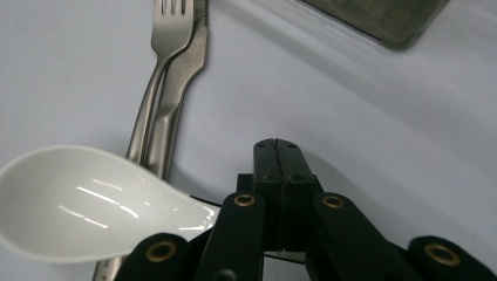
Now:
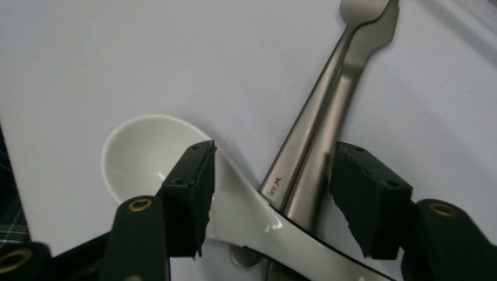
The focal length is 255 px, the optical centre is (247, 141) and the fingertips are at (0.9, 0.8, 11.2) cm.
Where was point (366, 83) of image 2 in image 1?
[188, 114]
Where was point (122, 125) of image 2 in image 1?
out of view
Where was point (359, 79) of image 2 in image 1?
[179, 112]
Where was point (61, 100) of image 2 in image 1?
out of view
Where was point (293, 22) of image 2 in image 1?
[112, 72]
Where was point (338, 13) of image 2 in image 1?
[153, 49]
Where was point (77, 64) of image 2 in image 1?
out of view
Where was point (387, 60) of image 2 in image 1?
[207, 82]
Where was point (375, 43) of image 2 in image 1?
[192, 70]
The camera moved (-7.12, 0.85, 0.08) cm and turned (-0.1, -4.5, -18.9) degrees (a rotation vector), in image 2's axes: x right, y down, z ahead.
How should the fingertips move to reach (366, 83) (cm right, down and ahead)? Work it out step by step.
In image 1: (188, 114)
Lens distortion: small
Corrected for the turn = (188, 114) rotated by (0.1, 4.5, 18.9) degrees = (220, 100)
Disparity in x = 220 - 366 = -146 px
Pixels from centre = 220 - 247 = -27 px
Depth = (focal length · move right - pixels from centre · move ahead) / disparity = (255 · (-7.12) - (-27) · 0.08) / (-146) = (-1815.6 - (-2.16)) / (-146) = -1813.44 / (-146) = 12.4 cm
Right of the camera = (x - centre x) · depth / focal length = (366 - 247) · 12.4 / 255 = 5.8 cm
Down from the camera = (y - centre y) · depth / focal length = (83 - 141) · 12.4 / 255 = -2.8 cm
From the fingertips = (right, down, depth) - fingertips = (5.8, -2.8, 12.4) - (0.9, 0.8, 11.2) = (4.9, -3.6, 1.2) cm
Would closing now pinch that exact spot? no
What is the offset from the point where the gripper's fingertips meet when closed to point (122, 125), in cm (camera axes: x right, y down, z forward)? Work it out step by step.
In image 1: out of view, so can't triangulate
Depth by eye ≈ 10.4 cm
Right of the camera = (x - centre x) · depth / focal length = (122 - 247) · 10.4 / 255 = -5.1 cm
Down from the camera = (y - centre y) · depth / focal length = (125 - 141) · 10.4 / 255 = -0.7 cm
From the fingertips = (right, down, depth) - fingertips = (-5.1, -0.7, 10.4) - (0.9, 0.8, 11.2) = (-6.0, -1.5, -0.8) cm
Would closing now pinch that exact spot? no
